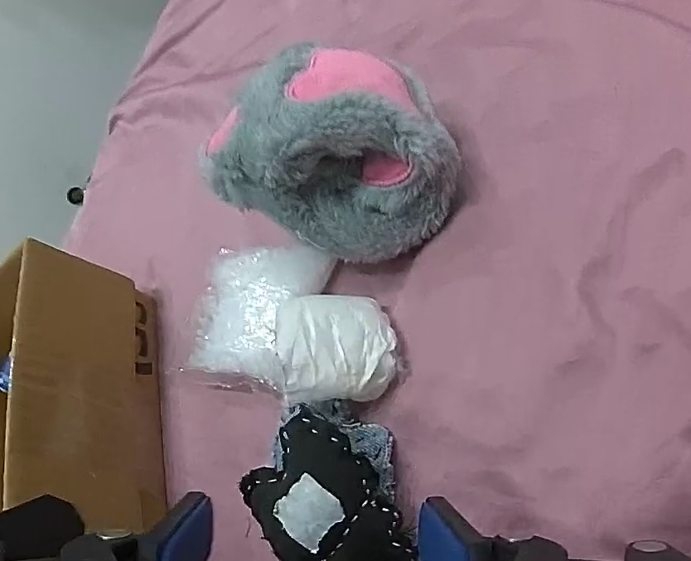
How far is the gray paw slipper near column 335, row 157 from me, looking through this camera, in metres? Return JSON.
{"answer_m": 0.215}

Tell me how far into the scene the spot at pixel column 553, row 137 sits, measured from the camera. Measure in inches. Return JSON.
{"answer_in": 8.4}

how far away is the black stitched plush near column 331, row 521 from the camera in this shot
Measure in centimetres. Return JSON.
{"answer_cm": 19.0}

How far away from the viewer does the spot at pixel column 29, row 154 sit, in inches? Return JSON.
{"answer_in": 49.7}

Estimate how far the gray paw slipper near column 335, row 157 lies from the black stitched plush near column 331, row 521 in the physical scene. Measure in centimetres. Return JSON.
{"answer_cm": 12.3}

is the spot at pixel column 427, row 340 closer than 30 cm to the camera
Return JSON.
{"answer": true}

